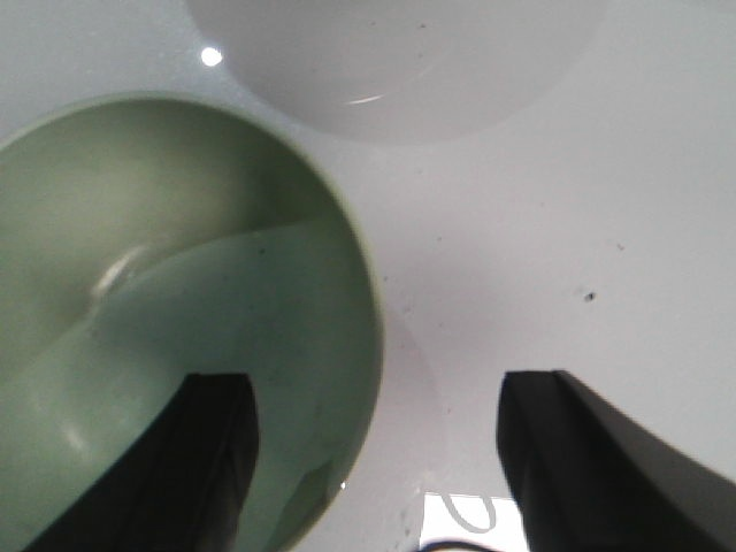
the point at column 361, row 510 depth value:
8.0 inches
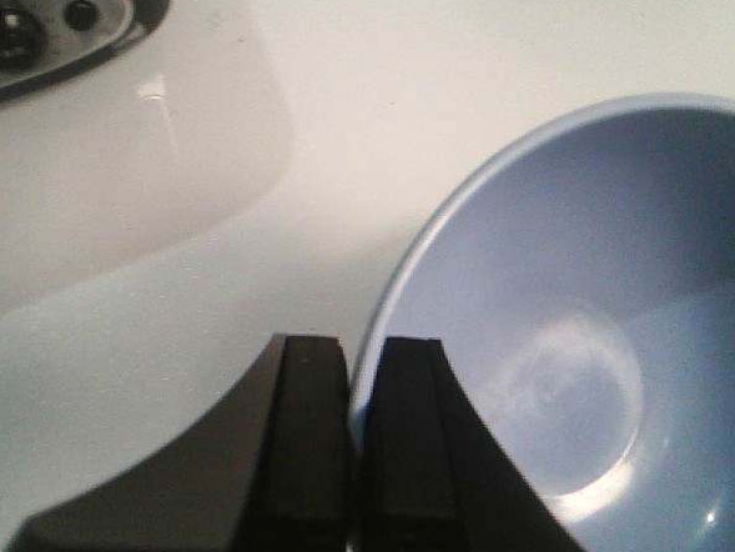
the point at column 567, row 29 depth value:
13.9 inches
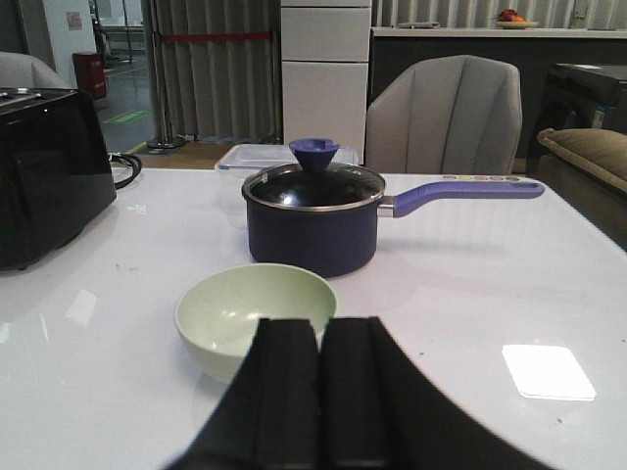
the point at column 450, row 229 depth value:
27.1 inches
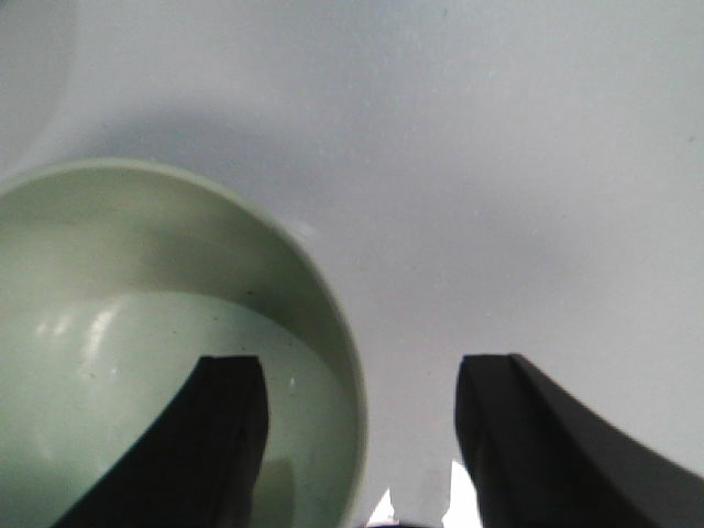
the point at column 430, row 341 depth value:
7.4 inches
